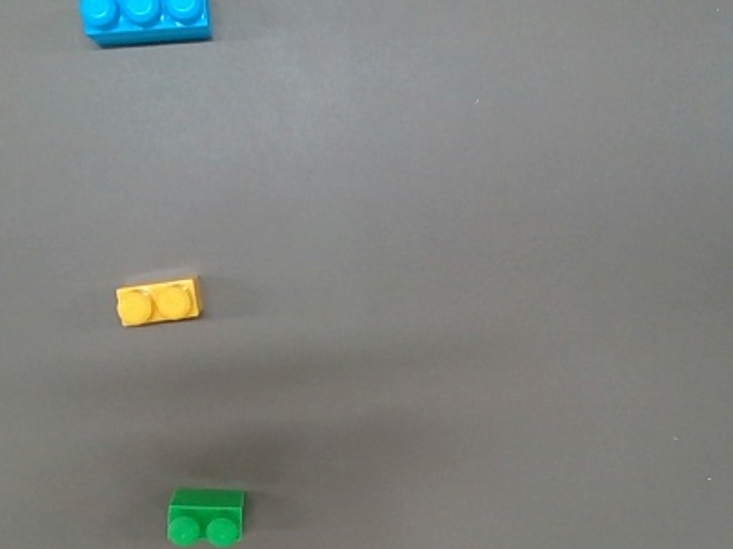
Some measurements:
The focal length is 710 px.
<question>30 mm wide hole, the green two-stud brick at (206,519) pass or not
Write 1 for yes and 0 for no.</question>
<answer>0</answer>
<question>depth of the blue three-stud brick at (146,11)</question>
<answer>Approximately 522 mm.</answer>
